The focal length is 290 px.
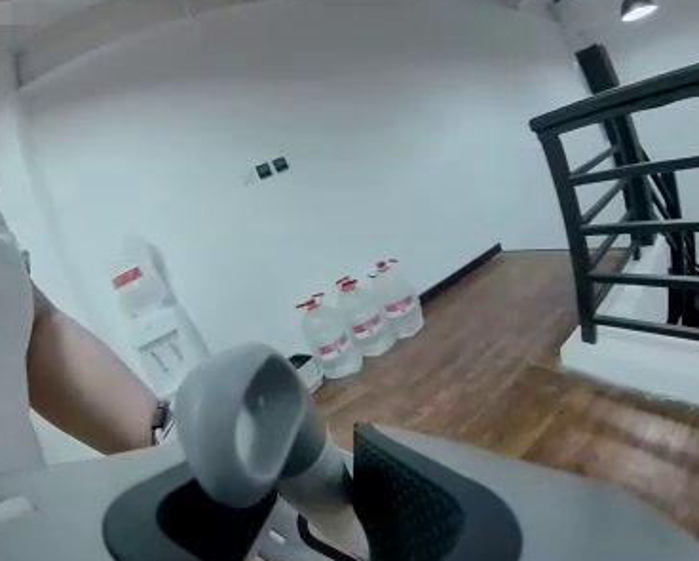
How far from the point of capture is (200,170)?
1598 mm

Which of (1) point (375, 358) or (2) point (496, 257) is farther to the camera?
(2) point (496, 257)

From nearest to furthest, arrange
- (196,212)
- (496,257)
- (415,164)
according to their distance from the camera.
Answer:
(196,212), (415,164), (496,257)

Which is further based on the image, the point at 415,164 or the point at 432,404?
the point at 415,164

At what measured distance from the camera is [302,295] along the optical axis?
1.90 metres

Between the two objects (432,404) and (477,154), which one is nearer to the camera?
(432,404)

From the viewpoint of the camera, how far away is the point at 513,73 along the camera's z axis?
280.6 centimetres

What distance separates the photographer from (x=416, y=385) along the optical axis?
1.43m

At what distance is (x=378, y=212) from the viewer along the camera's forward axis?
6.919 feet

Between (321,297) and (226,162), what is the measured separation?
3.496 ft

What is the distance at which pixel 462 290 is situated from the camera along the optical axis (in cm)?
225.9

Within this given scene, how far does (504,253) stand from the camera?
2.56 metres

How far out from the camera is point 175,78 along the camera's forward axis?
147.8 cm

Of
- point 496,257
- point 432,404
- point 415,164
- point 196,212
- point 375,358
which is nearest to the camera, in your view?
point 432,404

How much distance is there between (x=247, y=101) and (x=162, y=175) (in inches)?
30.12

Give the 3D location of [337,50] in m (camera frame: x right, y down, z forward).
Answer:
(-0.052, -1.823, 1.937)

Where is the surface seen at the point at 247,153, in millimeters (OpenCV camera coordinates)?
(-649, -837, 1715)

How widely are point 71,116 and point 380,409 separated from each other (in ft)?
8.44

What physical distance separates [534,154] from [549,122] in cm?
268.3

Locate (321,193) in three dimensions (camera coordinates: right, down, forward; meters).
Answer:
(-0.183, -0.602, 1.928)

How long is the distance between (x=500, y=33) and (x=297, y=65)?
2891 mm

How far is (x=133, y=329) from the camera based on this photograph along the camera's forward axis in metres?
1.23

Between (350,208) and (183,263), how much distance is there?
118.1 cm
